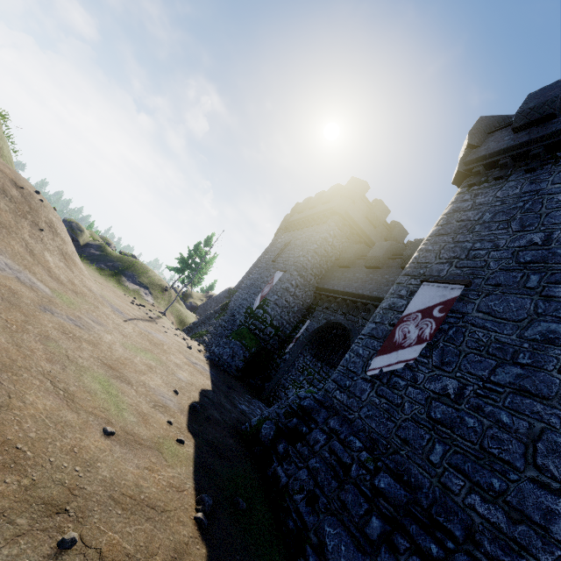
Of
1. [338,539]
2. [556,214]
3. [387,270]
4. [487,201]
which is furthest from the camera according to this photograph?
[387,270]

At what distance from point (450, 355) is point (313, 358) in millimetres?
12050

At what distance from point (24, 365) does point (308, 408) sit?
7629 mm

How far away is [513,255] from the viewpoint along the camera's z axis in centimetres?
811

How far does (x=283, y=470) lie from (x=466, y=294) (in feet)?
24.4

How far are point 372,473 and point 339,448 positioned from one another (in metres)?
1.11

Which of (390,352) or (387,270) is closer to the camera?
(390,352)

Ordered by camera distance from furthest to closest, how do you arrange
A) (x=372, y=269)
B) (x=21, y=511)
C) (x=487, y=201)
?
(x=372, y=269) → (x=487, y=201) → (x=21, y=511)

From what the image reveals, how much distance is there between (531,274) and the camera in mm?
7340

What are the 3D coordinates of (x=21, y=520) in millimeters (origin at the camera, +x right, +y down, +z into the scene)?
(-2913, 2696, 3154)

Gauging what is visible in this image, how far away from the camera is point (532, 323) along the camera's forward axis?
655cm

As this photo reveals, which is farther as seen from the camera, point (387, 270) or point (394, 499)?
point (387, 270)

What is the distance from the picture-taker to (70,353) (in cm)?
678

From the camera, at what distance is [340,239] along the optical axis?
72.3 feet

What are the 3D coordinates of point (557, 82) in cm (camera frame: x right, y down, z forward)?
(1016, -724, 1027)

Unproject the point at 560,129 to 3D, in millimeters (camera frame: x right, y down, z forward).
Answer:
(9298, -5020, 9312)

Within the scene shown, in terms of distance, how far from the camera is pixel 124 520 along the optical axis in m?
3.88

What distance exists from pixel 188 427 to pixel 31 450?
412 cm

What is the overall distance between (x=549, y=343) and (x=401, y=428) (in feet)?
12.6

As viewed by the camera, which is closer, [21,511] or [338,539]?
[21,511]

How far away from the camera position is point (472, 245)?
948 cm

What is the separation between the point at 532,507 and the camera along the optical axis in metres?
4.71

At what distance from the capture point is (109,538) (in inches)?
139
